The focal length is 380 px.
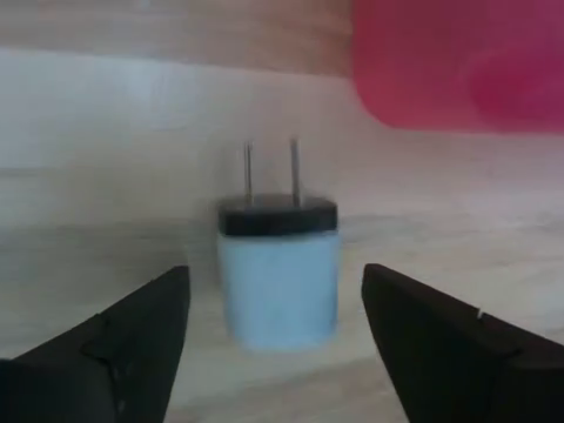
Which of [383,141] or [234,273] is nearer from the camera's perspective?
[234,273]

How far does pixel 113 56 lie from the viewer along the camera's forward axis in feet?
0.322

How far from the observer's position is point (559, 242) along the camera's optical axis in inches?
6.99

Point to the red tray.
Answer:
[485,59]

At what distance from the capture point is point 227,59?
0.110 meters

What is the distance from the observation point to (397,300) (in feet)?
0.292

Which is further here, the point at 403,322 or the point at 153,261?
the point at 153,261

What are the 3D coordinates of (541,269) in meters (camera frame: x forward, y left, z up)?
(0.175, -0.112, -0.025)

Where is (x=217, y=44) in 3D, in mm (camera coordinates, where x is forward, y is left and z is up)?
(109, 19, 48)

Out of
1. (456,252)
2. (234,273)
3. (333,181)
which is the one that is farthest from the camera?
(456,252)

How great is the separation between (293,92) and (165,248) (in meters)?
0.062

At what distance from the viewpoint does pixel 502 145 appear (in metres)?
0.157

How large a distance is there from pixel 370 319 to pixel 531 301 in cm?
11.1

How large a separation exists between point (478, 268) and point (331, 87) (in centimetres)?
9.6

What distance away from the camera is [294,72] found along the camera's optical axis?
0.119 meters

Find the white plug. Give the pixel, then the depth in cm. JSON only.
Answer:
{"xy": [279, 273], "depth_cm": 10.1}

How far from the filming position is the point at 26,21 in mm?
89

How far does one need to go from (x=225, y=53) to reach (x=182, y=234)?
54mm

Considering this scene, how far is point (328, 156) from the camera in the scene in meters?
0.127
